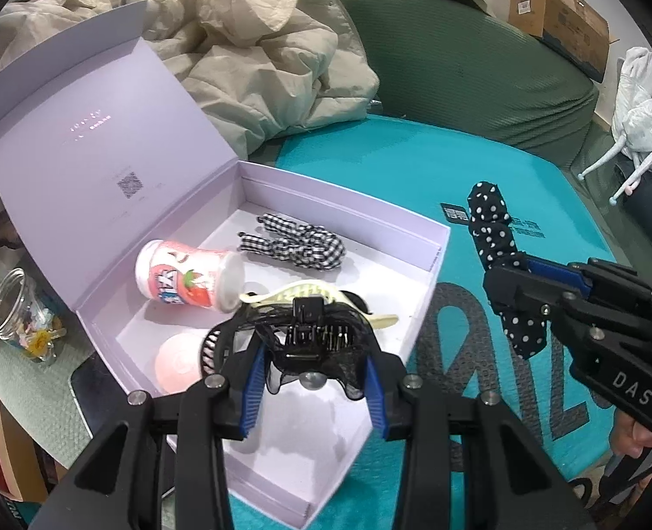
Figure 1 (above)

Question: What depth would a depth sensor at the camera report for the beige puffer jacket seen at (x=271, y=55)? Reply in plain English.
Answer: The distance from the camera to the beige puffer jacket seen at (x=271, y=55) is 12.1 in.

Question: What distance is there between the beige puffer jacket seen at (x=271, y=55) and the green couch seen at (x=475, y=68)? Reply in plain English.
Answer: Between the beige puffer jacket seen at (x=271, y=55) and the green couch seen at (x=475, y=68), the distance is 17.5 in.

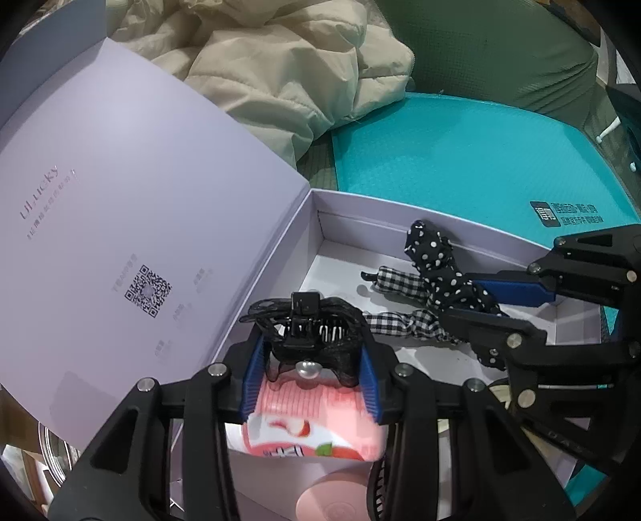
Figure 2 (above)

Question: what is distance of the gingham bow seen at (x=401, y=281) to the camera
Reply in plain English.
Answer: The range from the camera to the gingham bow seen at (x=401, y=281) is 6.0 in.

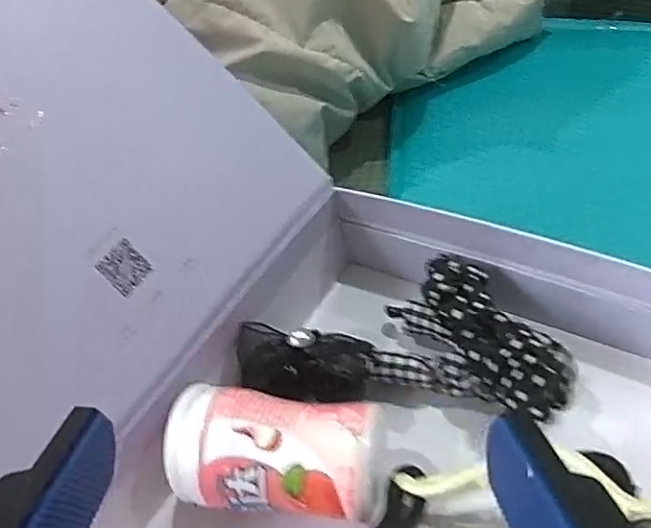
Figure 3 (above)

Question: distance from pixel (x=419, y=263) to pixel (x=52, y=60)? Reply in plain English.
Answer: The 3D distance between pixel (x=419, y=263) and pixel (x=52, y=60) comes to 8.3 in.

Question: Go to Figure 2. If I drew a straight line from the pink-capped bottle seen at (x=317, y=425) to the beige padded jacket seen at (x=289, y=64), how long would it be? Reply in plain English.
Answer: The distance of the pink-capped bottle seen at (x=317, y=425) from the beige padded jacket seen at (x=289, y=64) is about 10.4 in.

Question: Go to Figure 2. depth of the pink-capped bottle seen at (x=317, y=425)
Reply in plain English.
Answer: From the lens, the pink-capped bottle seen at (x=317, y=425) is about 3.6 in away.

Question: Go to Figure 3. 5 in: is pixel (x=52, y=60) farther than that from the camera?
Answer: Yes.

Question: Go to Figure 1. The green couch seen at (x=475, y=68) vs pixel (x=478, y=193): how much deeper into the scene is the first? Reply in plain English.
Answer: Relative to pixel (x=478, y=193), the green couch seen at (x=475, y=68) is further back by 10.8 in.

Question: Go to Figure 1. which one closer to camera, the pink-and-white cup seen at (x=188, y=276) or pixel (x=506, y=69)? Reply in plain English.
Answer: For the pink-and-white cup seen at (x=188, y=276) versus pixel (x=506, y=69), closer to the camera is the pink-and-white cup seen at (x=188, y=276).

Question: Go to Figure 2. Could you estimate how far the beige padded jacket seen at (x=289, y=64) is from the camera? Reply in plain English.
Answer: The beige padded jacket seen at (x=289, y=64) has a depth from the camera of 6.8 in.

